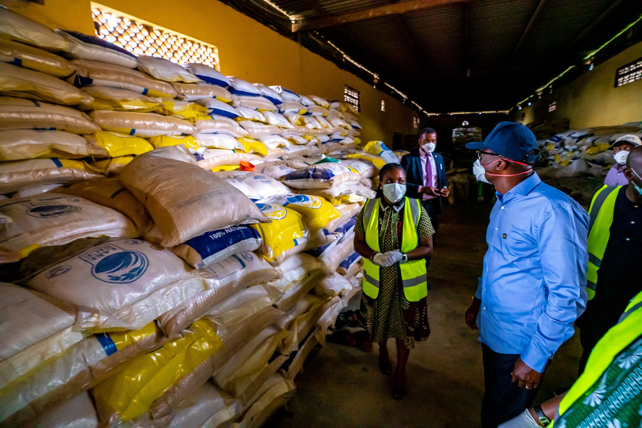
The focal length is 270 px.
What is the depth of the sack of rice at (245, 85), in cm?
314.1
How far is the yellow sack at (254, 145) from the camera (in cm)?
312.3
